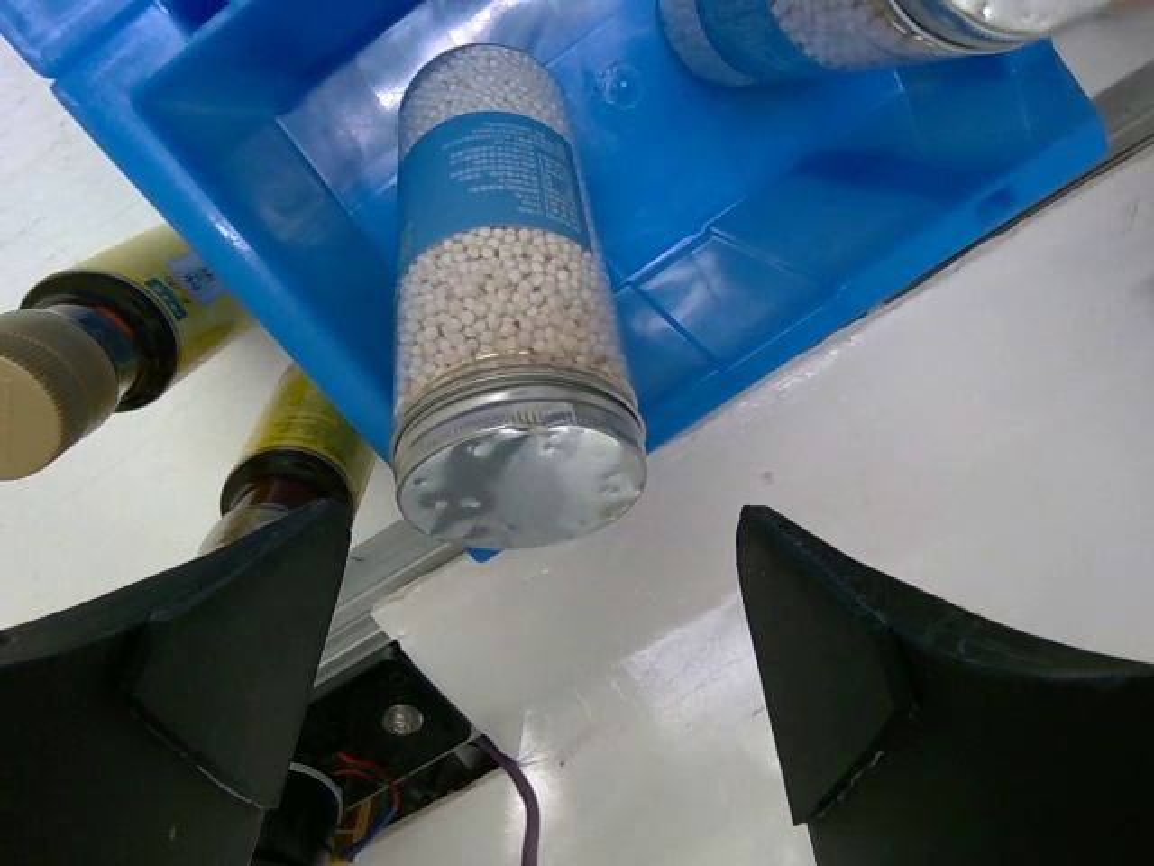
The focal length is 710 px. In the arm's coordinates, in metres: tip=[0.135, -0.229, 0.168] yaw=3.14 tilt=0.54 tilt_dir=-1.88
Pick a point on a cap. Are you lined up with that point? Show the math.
Cap: pixel (520, 475)
Going straight down, the gripper lands at: (530, 494)
Offset right in the image ≈ -0.003 m
Offset up in the image ≈ 0.007 m
Image right, in the arm's axes = (cos(yaw), sin(yaw)) = (cos(3.14), sin(3.14)) = (-1.000, 0.002)
Image up, in the arm's axes = (-sin(yaw), cos(yaw)) = (-0.002, -1.000)
Move = offset right · image right + offset up · image up = -0.003 · (-1.000, 0.002) + 0.007 · (-0.002, -1.000) = (0.003, -0.007) m
Target = tip + move = (0.135, -0.229) + (0.003, -0.007) = (0.138, -0.236) m
Distance to move = √(0.003² + (-0.007)²) = 0.008 m
Lined up (within 0.02 m)? 0.008 < 0.02, so yes
